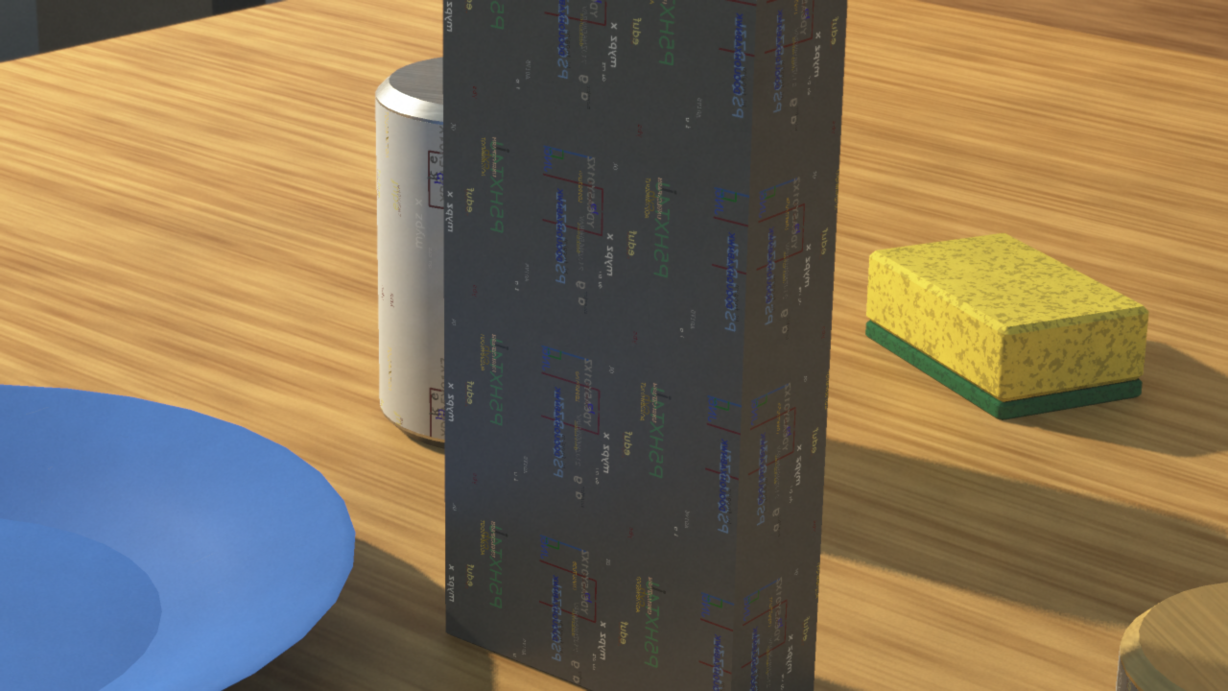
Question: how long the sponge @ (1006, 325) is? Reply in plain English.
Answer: The longest visible dimension of the sponge @ (1006, 325) is 103 mm.

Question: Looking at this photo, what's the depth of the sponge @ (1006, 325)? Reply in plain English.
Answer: The sponge @ (1006, 325) sits 844 mm from the camera.

